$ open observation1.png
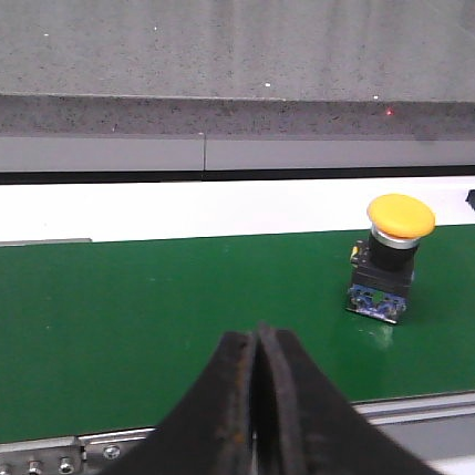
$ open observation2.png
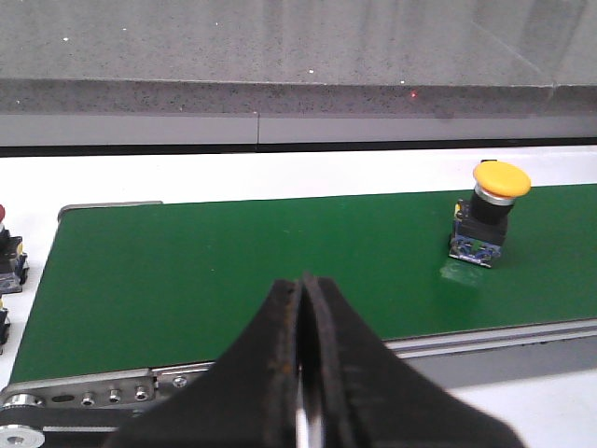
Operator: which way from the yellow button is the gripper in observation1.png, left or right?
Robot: left
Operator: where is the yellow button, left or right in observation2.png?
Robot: right
